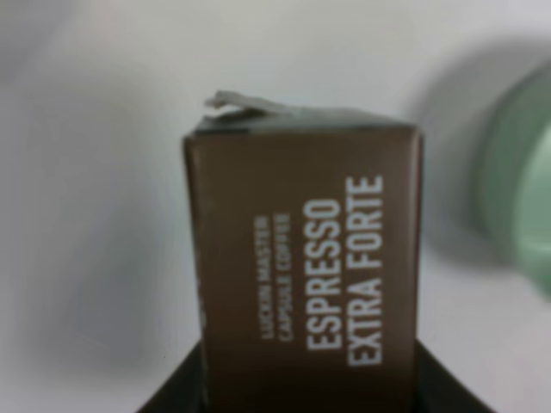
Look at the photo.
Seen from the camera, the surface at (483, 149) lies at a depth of 10 in.
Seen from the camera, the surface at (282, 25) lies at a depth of 9 in.
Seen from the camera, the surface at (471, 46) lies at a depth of 9 in.
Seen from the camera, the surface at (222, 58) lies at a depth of 9 in.
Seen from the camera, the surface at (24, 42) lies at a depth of 8 in.
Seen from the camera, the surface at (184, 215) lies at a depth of 9 in.
